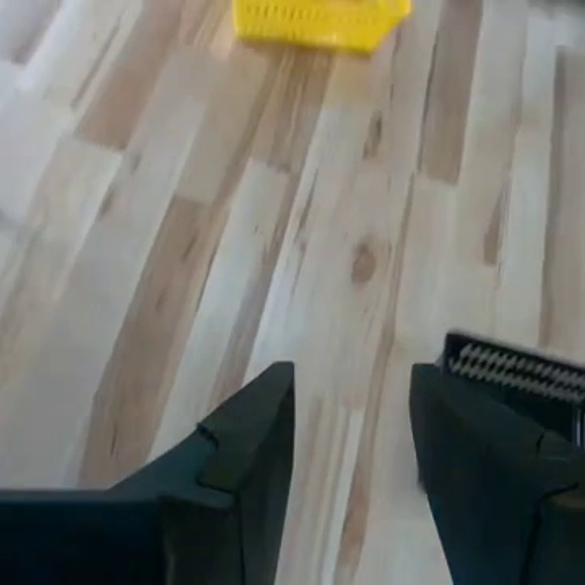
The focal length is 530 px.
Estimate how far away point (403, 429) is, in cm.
37.7
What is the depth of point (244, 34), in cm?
45.5
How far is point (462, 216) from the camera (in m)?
0.45
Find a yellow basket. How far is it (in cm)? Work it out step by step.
Location: (351, 25)
Endpoints: (236, 26), (394, 26)
Size in the image = 394 - 236 = 158 px
Physical size ~ 13.5 cm
Depth = focal length * physical size / size in the image = 530 * 13.5 / 158 = 45.3 cm
